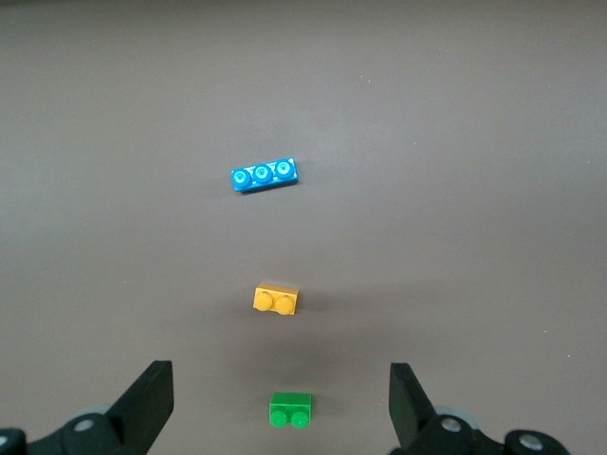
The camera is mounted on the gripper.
Query: Between point (536, 45) and the blue brick located at (266, 175), what's the distance?
Result: ~45.5cm
Query: Between point (227, 418) and the green brick located at (290, 411), what's the distance?
Result: ~12.3cm
Query: Between point (244, 405) and point (428, 249), what's the distance?
Result: ~39.0cm
Query: Between point (292, 148) and point (75, 298), what's the distance?
Result: ~43.0cm
Query: The green brick located at (290, 411) — depth?
Result: Approximately 55.1cm.
Query: What's the camera's distance to the blue brick located at (266, 175)?
Result: Its depth is about 53.4cm.
Query: How far does point (244, 405) lie from the point of view of this shot?
Result: 59.9cm.
Query: How far away does point (75, 298) sit from the point where this was shot?
Result: Estimated at 59.7cm.
